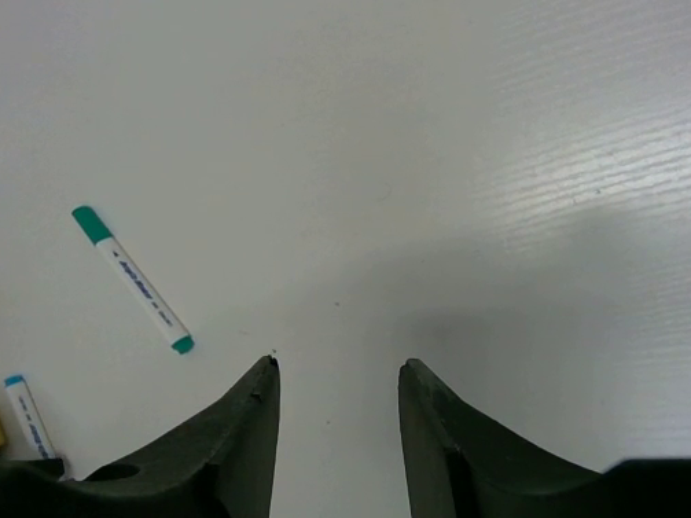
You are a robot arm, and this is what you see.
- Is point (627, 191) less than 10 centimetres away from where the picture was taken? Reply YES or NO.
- NO.
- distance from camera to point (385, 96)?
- 28 centimetres, roughly.
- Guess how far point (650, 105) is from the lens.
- Looks like 23 centimetres.
